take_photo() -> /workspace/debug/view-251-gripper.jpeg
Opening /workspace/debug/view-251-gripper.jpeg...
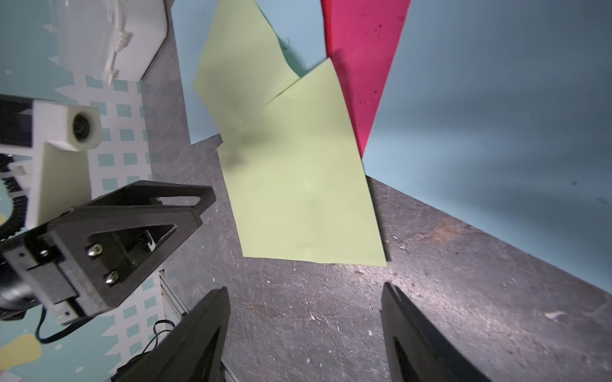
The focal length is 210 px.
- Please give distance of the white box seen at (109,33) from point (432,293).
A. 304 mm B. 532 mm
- B. 532 mm
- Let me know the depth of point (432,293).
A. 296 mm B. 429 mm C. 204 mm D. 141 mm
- D. 141 mm
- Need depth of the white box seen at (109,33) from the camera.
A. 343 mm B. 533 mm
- A. 343 mm
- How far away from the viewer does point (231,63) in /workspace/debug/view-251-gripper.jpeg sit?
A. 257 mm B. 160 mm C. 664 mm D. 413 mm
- A. 257 mm
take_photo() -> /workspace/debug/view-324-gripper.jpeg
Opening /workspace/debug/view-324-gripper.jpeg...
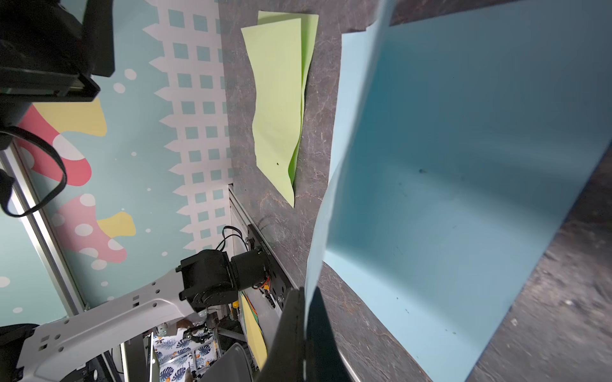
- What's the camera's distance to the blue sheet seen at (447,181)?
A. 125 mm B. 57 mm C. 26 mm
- A. 125 mm
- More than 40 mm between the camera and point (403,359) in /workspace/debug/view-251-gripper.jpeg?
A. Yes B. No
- A. Yes
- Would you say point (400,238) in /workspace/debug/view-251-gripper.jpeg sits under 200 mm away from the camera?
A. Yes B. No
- A. Yes
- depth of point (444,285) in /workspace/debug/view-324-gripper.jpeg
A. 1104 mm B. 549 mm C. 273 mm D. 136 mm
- D. 136 mm
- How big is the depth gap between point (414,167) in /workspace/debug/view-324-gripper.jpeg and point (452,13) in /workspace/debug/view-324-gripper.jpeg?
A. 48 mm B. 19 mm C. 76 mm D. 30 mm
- D. 30 mm
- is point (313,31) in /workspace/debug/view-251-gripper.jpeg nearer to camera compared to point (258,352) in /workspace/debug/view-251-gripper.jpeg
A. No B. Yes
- B. Yes
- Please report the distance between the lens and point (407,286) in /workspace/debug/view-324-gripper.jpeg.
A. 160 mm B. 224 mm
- A. 160 mm
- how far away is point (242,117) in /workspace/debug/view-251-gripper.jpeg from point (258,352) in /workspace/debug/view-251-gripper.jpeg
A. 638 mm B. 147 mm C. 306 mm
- C. 306 mm
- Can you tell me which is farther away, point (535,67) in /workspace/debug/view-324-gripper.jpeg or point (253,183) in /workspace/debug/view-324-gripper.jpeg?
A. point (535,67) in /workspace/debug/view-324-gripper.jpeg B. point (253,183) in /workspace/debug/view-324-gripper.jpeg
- B. point (253,183) in /workspace/debug/view-324-gripper.jpeg
